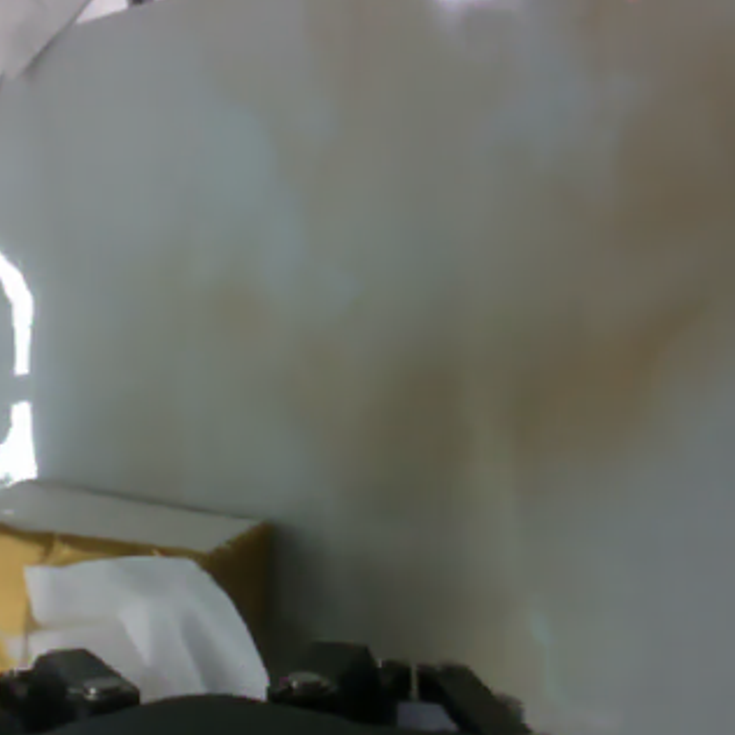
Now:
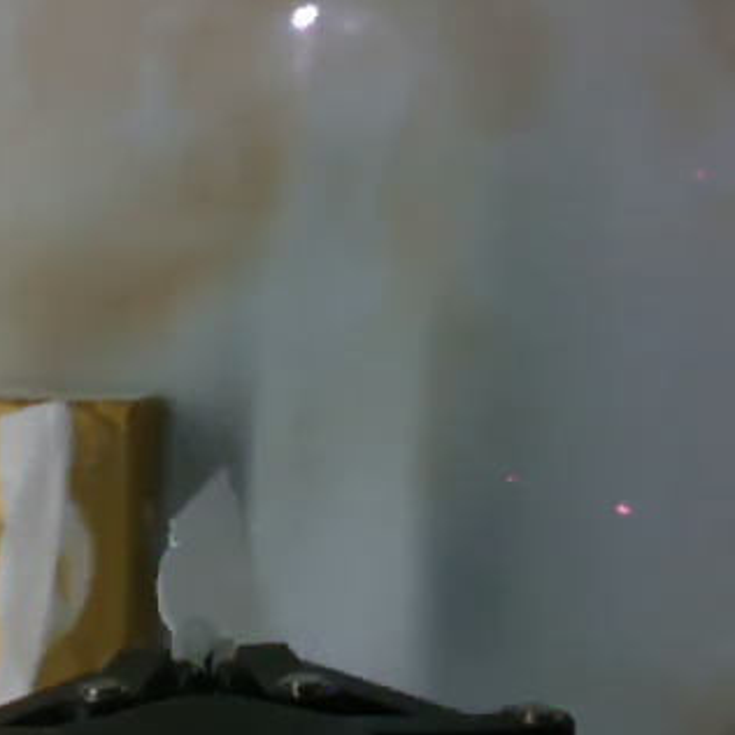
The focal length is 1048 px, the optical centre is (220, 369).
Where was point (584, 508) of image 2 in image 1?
out of view
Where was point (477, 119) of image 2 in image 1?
out of view
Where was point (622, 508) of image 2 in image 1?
out of view
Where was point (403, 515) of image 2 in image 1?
out of view
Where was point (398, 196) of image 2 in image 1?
out of view
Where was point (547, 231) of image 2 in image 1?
out of view
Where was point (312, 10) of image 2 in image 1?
out of view
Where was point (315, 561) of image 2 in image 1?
out of view
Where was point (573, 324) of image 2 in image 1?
out of view
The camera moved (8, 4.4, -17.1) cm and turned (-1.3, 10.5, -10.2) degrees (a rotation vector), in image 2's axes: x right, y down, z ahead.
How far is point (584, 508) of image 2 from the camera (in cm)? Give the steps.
Same point in image 1: out of view, so can't triangulate
Estimated depth ~ 45.6 cm
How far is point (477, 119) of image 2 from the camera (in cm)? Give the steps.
Same point in image 1: out of view, so can't triangulate
Estimated depth ~ 46.4 cm
